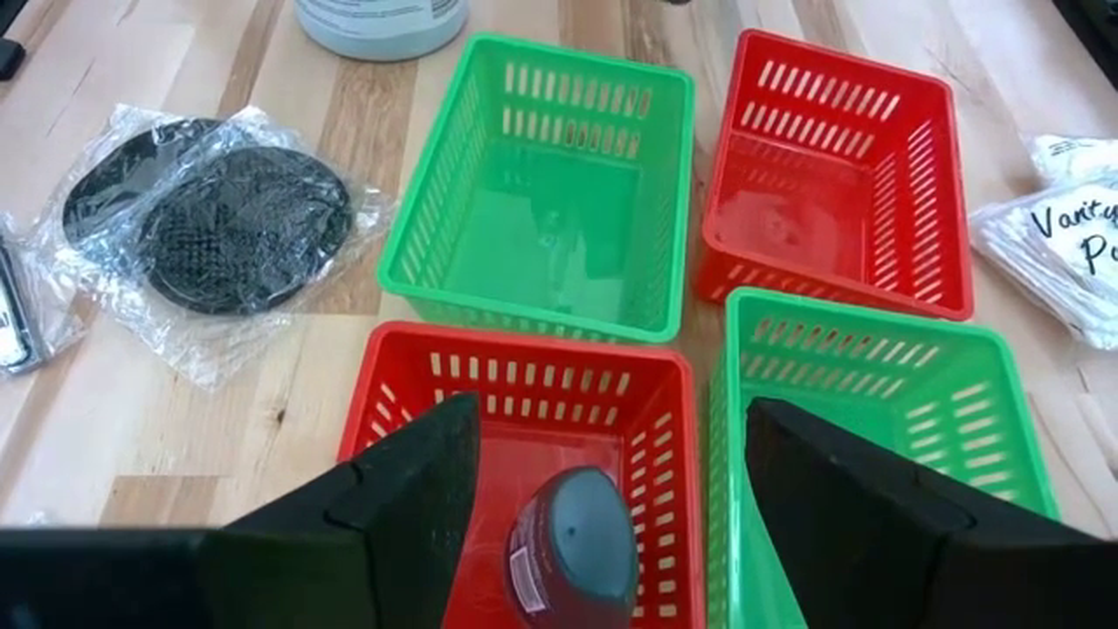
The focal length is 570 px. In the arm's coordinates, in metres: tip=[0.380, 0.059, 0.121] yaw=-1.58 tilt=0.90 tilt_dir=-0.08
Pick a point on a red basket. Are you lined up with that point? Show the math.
Red basket: at (524, 343)
Going straight down, the gripper lands at: (554, 535)
Gap right in the picture ≈ -0.015 m
Gap up in the picture ≈ 0.054 m
Picture right, in the arm's axes = (cos(yaw), sin(yaw)) = (cos(-1.58), sin(-1.58)) = (-0.009, -1.000)
Picture up, in the arm's axes = (-sin(yaw), cos(yaw)) = (1.000, -0.009)
Move = gap right × picture right + gap up × picture up = -0.015 × (-0.009, -1.000) + 0.054 × (1.000, -0.009) = (0.054, 0.015) m
Target = tip + move = (0.380, 0.059) + (0.054, 0.015) = (0.434, 0.074) m
Length of the move = √(0.054² + 0.015²) = 0.056 m
Lined up (within 0.02 m)? 0.056 ≥ 0.02, so no
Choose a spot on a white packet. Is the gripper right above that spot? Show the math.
White packet: at (1069, 243)
Going straight down, the gripper lands at: (554, 535)
Gap right in the picture ≈ 0.258 m
Gap up in the picture ≈ 0.138 m
Picture right, in the arm's axes = (cos(yaw), sin(yaw)) = (cos(-1.58), sin(-1.58)) = (-0.009, -1.000)
Picture up, in the arm's axes = (-sin(yaw), cos(yaw)) = (1.000, -0.009)
Move = gap right × picture right + gap up × picture up = 0.258 × (-0.009, -1.000) + 0.138 × (1.000, -0.009) = (0.136, -0.259) m
Target = tip + move = (0.380, 0.059) + (0.136, -0.259) = (0.516, -0.200) m
Length of the move = √(0.136² + (-0.259)²) = 0.293 m
Lined up (within 0.02 m)? 0.293 ≥ 0.02, so no
